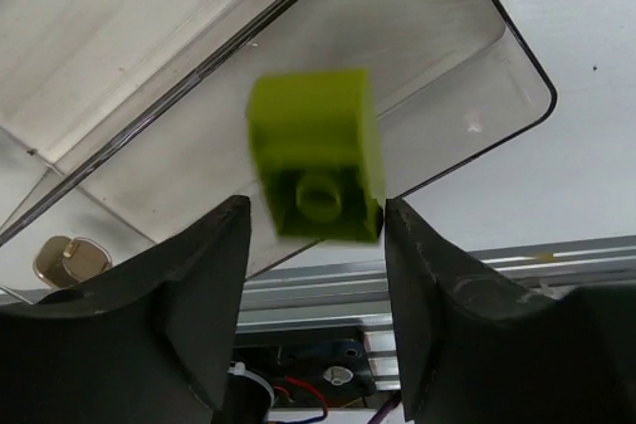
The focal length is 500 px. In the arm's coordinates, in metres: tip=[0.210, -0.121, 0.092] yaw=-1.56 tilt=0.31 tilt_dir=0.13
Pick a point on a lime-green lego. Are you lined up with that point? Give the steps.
Lime-green lego: at (313, 136)
Spot straight below the gripper: (315, 208)
Gap right in the image ≈ -0.001 m
Gap up in the image ≈ 0.023 m
Image right, in the arm's axes = (cos(yaw), sin(yaw)) = (cos(-1.56), sin(-1.56)) = (0.011, -1.000)
Image up, in the arm's axes = (-sin(yaw), cos(yaw)) = (1.000, 0.011)
Move = gap right × image right + gap up × image up = -0.001 × (0.011, -1.000) + 0.023 × (1.000, 0.011) = (0.023, 0.001) m
Target = tip + move = (0.210, -0.121) + (0.023, 0.001) = (0.233, -0.120) m
Distance to move = √(0.023² + 0.001²) = 0.023 m
Lined up (within 0.02 m)? 0.023 ≥ 0.02, so no
